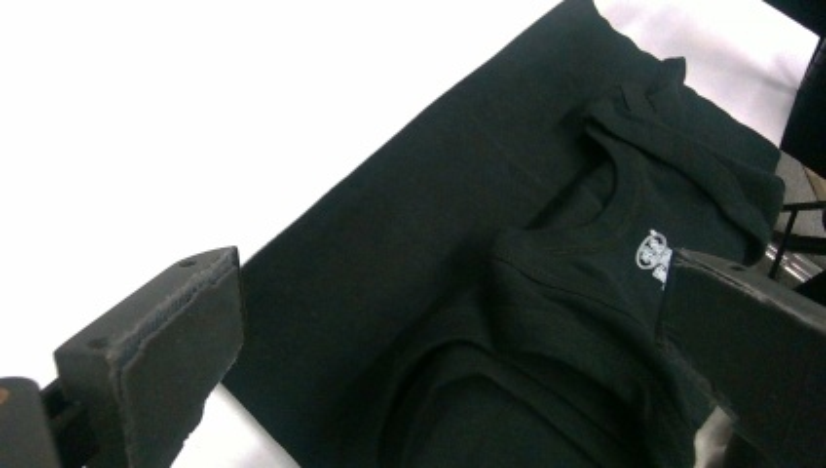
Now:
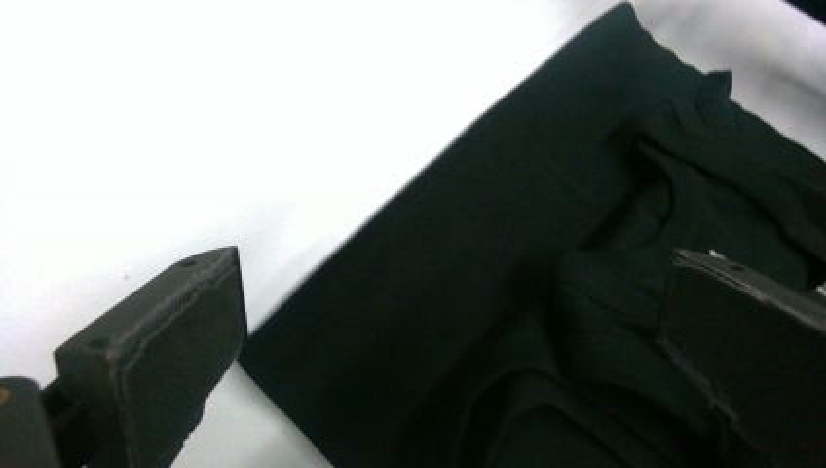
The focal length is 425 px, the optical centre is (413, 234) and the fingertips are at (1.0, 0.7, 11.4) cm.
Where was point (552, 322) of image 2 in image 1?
[486, 297]
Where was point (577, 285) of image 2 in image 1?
[509, 261]
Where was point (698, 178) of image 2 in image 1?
[642, 161]
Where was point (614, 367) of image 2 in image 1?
[541, 338]
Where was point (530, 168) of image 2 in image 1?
[480, 152]
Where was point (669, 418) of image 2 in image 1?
[599, 387]
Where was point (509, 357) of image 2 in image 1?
[440, 330]
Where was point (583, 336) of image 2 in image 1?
[513, 309]
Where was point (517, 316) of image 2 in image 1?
[455, 293]
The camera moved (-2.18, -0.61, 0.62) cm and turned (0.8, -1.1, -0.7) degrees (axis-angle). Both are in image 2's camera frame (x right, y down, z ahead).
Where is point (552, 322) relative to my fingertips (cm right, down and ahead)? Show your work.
In image 1: (486, 297)
Lens distortion: small
Without the rotation = (486, 297) rotated by (-0.8, 1.1, 0.7) degrees = (494, 304)
Disparity in x = 494 - 552 = -58 px
Pixels from centre = 494 - 413 = 81 px
Depth = (focal length · move right - pixels from centre · move ahead) / disparity = (425 · (-2.18) - 81 · 0.62) / (-58) = (-926.5 - 50.22) / (-58) = -976.72 / (-58) = 16.8 cm
Right of the camera = (x - centre x) · depth / focal length = (552 - 413) · 16.8 / 425 = 5.5 cm
Down from the camera = (y - centre y) · depth / focal length = (322 - 234) · 16.8 / 425 = 3.5 cm
From the fingertips = (right, down, depth) - fingertips = (5.5, 3.5, 16.8) - (1.0, 0.7, 11.4) = (4.5, 2.8, 5.4) cm
Would closing now pinch that exact spot? no
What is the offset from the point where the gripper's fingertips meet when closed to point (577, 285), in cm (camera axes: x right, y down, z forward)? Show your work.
In image 1: (509, 261)
Lens distortion: small
Without the rotation = (509, 261) rotated by (-0.8, 1.1, 0.7) degrees = (517, 268)
Disparity in x = 517 - 577 = -60 px
Pixels from centre = 517 - 413 = 104 px
Depth = (focal length · move right - pixels from centre · move ahead) / disparity = (425 · (-2.18) - 104 · 0.62) / (-60) = (-926.5 - 64.48) / (-60) = -990.98 / (-60) = 16.5 cm
Right of the camera = (x - centre x) · depth / focal length = (577 - 413) · 16.5 / 425 = 6.4 cm
Down from the camera = (y - centre y) · depth / focal length = (285 - 234) · 16.5 / 425 = 2.0 cm
From the fingertips = (right, down, depth) - fingertips = (6.4, 2.0, 16.5) - (1.0, 0.7, 11.4) = (5.4, 1.3, 5.1) cm
Would closing now pinch that exact spot? no
